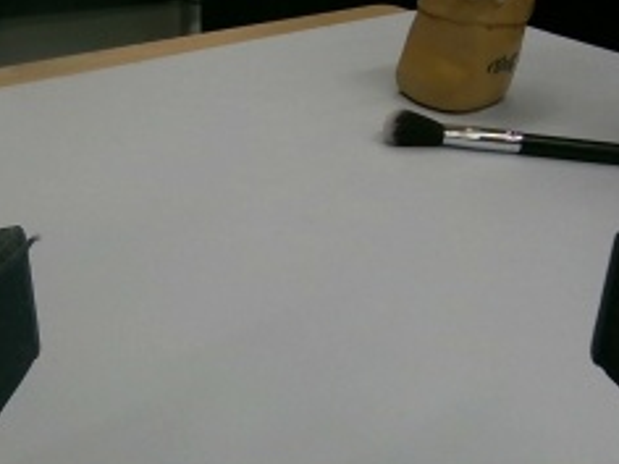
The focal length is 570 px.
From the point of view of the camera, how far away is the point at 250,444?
172 mm

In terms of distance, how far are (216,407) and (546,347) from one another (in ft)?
0.407

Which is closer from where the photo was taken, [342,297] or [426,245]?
[342,297]

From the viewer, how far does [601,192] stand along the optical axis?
1.049ft

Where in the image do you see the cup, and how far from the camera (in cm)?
[465, 43], 36.2 cm

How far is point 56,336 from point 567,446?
173 mm

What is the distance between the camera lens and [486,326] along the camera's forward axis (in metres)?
0.226

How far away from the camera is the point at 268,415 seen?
182 mm

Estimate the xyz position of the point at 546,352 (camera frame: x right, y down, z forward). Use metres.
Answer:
(0.086, 0.044, 0.218)

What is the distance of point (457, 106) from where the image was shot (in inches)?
15.10

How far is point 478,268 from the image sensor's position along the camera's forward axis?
0.255 metres

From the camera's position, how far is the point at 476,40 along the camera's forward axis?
361mm

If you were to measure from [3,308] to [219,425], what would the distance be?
4.53 inches

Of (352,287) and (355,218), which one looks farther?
(355,218)

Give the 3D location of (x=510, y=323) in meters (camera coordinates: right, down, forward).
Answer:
(0.077, 0.035, 0.228)

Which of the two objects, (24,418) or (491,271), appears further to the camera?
(491,271)

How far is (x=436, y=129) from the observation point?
34.0 centimetres

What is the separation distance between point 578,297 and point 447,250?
5.5cm
